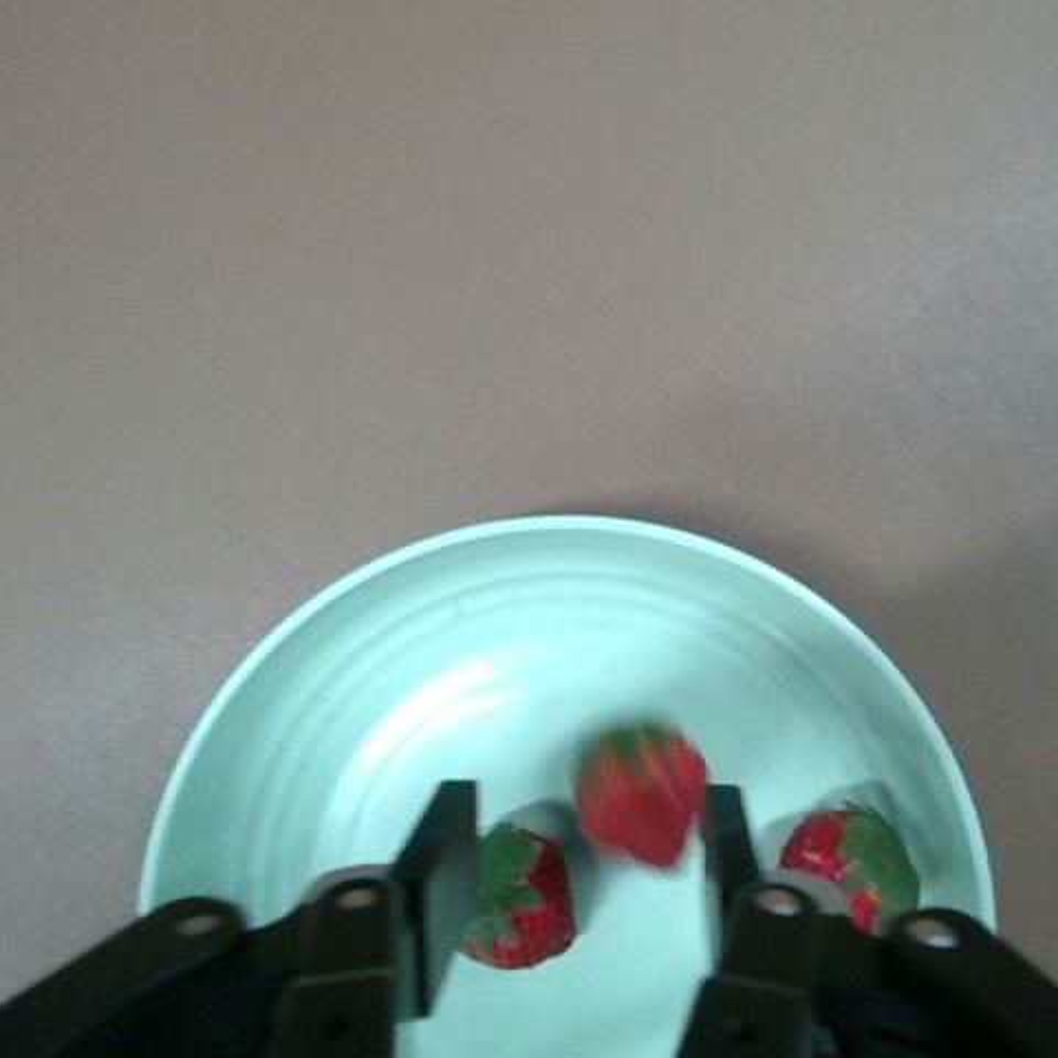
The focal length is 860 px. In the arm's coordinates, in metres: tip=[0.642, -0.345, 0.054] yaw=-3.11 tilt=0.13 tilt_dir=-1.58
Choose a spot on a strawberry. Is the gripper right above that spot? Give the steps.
Strawberry: pixel (525, 924)
Going straight down, the gripper lands at: (597, 810)
Offset right in the image: about -0.017 m
Offset up in the image: about -0.024 m
Image right, in the arm's axes = (cos(yaw), sin(yaw)) = (cos(-3.11), sin(-3.11)) = (-1.000, -0.032)
Image up, in the arm's axes = (-sin(yaw), cos(yaw)) = (0.032, -1.000)
Move = offset right * image right + offset up * image up = -0.017 * (-1.000, -0.032) + (-0.024) * (0.032, -1.000) = (0.016, 0.025) m
Target = tip + move = (0.642, -0.345) + (0.016, 0.025) = (0.658, -0.320) m
Length of the move = sqrt(0.016^2 + 0.025^2) = 0.030 m
Lined up (within 0.02 m)? 0.030 >= 0.02, so no
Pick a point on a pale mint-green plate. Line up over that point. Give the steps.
Pale mint-green plate: pixel (481, 649)
Going straight down, the gripper lands at: (597, 810)
Offset right in the image: about -0.029 m
Offset up in the image: about 0.037 m
Image right, in the arm's axes = (cos(yaw), sin(yaw)) = (cos(-3.11), sin(-3.11)) = (-1.000, -0.032)
Image up, in the arm's axes = (-sin(yaw), cos(yaw)) = (0.032, -1.000)
Move = offset right * image right + offset up * image up = -0.029 * (-1.000, -0.032) + 0.037 * (0.032, -1.000) = (0.030, -0.036) m
Target = tip + move = (0.642, -0.345) + (0.030, -0.036) = (0.672, -0.381) m
Length of the move = sqrt(0.030^2 + (-0.036)^2) = 0.047 m
Lined up to begin with (within 0.02 m)? 0.047 >= 0.02, so no
